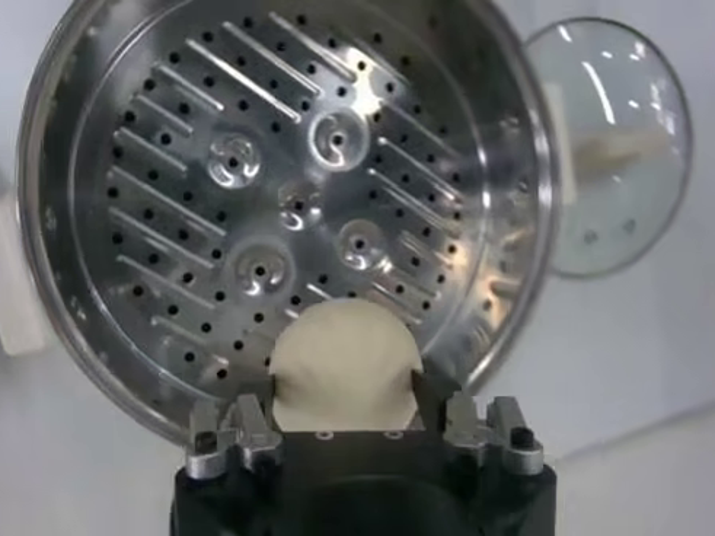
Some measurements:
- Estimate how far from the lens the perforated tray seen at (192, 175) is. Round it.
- about 30 centimetres
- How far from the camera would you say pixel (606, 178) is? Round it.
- about 56 centimetres
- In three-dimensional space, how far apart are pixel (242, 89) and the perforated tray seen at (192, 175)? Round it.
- about 6 centimetres
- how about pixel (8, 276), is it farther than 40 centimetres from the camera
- no
